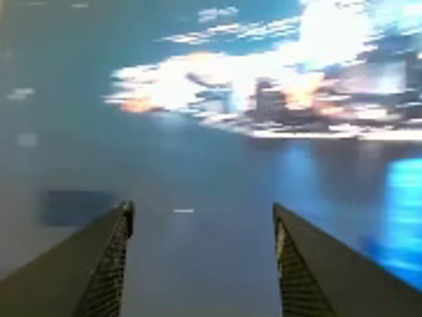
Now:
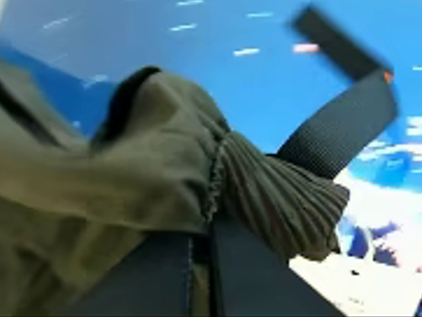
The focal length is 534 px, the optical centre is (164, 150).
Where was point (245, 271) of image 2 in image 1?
on the gripper
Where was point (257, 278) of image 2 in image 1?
on the gripper
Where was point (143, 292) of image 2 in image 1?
on the gripper
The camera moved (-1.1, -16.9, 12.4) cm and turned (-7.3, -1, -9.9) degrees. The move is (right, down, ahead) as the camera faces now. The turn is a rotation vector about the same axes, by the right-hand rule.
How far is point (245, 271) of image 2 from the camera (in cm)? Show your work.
In image 1: it moves with the camera, so can't triangulate
Depth by eye: about 12.3 cm
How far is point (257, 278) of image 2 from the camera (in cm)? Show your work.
In image 1: it moves with the camera, so can't triangulate
Depth by eye: about 11.8 cm
